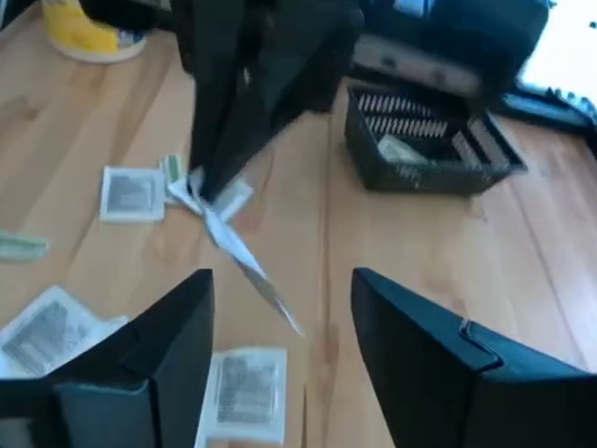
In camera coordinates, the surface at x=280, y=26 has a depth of 143 mm.
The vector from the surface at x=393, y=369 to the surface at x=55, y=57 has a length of 477 mm.
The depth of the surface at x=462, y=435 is 67 mm.
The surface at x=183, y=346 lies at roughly 71 mm from the camera.
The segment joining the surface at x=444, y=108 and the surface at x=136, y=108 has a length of 310 mm.
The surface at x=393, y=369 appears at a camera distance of 87 mm.
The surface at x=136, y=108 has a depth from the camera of 403 mm.
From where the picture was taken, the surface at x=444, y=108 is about 199 mm away.
